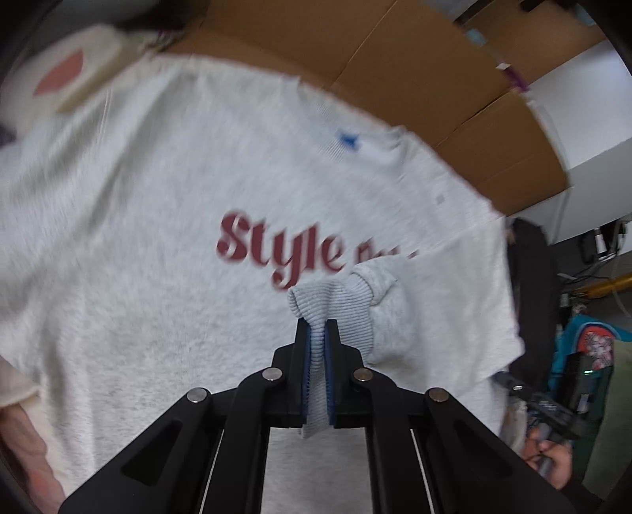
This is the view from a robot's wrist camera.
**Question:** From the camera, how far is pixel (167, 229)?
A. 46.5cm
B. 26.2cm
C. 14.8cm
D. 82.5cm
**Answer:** C

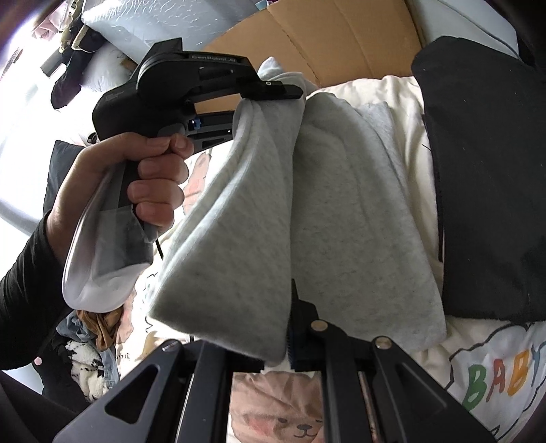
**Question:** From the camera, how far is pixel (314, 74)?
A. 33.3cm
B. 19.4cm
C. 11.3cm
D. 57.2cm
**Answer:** A

